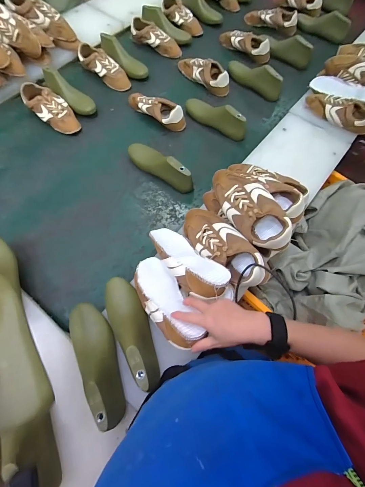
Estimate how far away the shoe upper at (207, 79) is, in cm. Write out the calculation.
Edges: (178, 61), (228, 93)
Physical size ≈ 23.8 cm
Size in pixels = sqrt((228 - 178)^2 + (93 - 61)^2) = 59 px
Focal length ≈ 240 px
Depth = focal length * physical size / size in pixels = 240 * 23.8 / 59 = 96.8 cm
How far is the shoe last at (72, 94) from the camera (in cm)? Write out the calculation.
Edges: (42, 68), (96, 113)
Physical size ≈ 26.0 cm
Size in pixels = sqrt((96 - 42)^2 + (113 - 68)^2) = 70 px
Depth = focal length * physical size / size in pixels = 240 * 26.0 / 70 = 89.1 cm
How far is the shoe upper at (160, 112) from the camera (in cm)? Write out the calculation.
Edges: (130, 94), (185, 126)
Physical size ≈ 23.4 cm
Size in pixels = sqrt((185 - 130)^2 + (126 - 94)^2) = 64 px
Depth = focal length * physical size / size in pixels = 240 * 23.4 / 64 = 87.8 cm
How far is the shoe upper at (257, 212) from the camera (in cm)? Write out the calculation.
Edges: (217, 171), (285, 247)
Physical size ≈ 24.4 cm
Size in pixels = sqrt((285 - 217)^2 + (247 - 171)^2) = 102 px
Depth = focal length * physical size / size in pixels = 240 * 24.4 / 102 = 57.4 cm
